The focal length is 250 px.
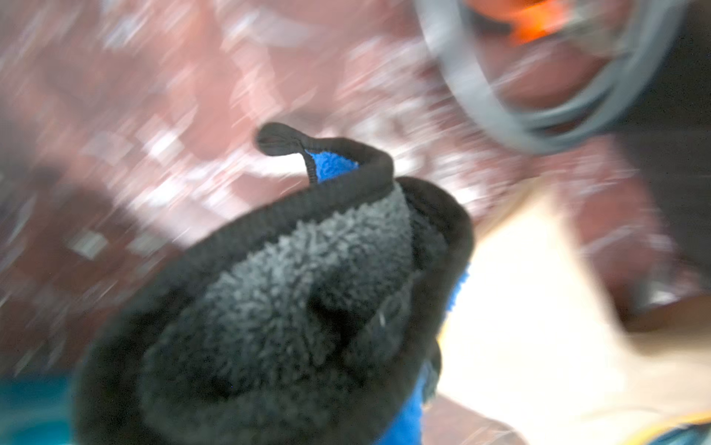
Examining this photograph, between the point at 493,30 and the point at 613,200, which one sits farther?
the point at 613,200

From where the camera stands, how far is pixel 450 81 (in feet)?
0.565

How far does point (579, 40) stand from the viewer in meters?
0.184

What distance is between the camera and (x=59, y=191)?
133 mm

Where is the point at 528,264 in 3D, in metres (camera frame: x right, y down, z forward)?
(0.149, 0.035, 0.207)

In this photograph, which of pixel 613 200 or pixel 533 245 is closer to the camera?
pixel 533 245

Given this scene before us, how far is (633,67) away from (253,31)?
0.928 ft

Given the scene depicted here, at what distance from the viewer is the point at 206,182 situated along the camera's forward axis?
0.492 ft

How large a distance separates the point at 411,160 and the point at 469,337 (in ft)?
0.491

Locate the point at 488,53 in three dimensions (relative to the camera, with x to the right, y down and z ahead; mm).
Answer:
(98, -109, 176)

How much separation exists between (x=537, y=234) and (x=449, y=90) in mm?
128

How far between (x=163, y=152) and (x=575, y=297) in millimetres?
325

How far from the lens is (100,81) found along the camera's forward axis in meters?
0.127

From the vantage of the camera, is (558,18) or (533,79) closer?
(558,18)

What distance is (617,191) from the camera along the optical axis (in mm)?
244

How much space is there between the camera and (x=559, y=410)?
23.5 cm

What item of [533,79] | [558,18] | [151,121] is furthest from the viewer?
[533,79]

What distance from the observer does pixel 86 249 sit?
0.467 feet

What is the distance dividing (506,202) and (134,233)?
0.268 meters

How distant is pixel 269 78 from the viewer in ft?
0.478

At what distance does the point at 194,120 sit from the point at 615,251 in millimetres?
400

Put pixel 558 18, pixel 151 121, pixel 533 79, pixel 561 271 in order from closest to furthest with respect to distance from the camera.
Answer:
pixel 151 121 < pixel 558 18 < pixel 533 79 < pixel 561 271

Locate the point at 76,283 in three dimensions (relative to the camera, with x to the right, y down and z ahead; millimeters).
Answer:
(-159, 34, 144)
